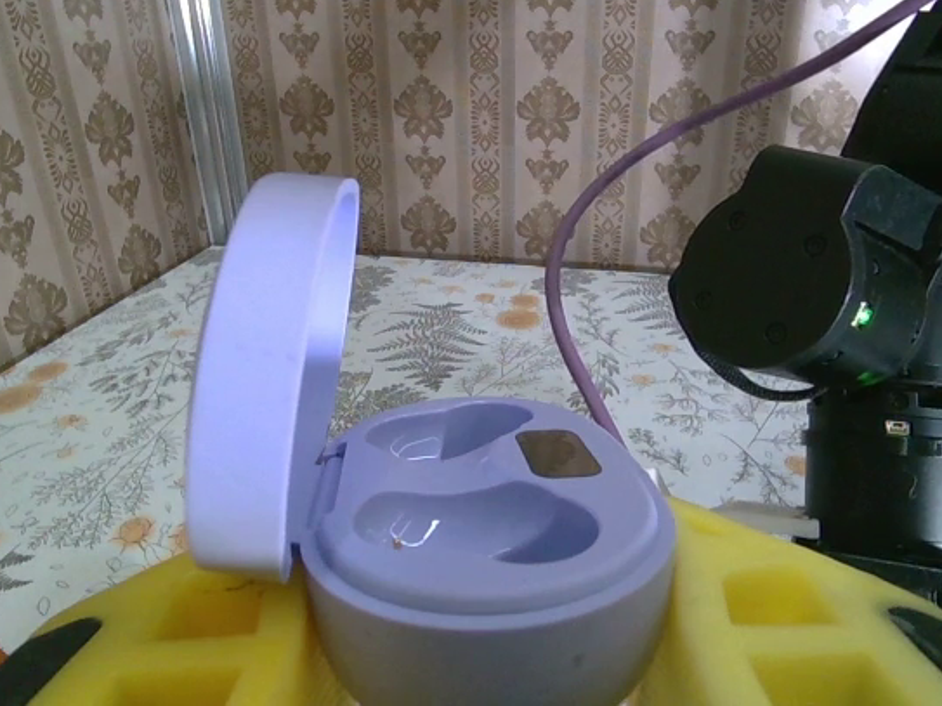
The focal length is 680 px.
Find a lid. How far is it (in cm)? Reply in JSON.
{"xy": [268, 377], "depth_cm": 5.2}
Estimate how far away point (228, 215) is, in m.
0.842
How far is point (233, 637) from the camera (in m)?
0.060
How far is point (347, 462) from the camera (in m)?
0.078
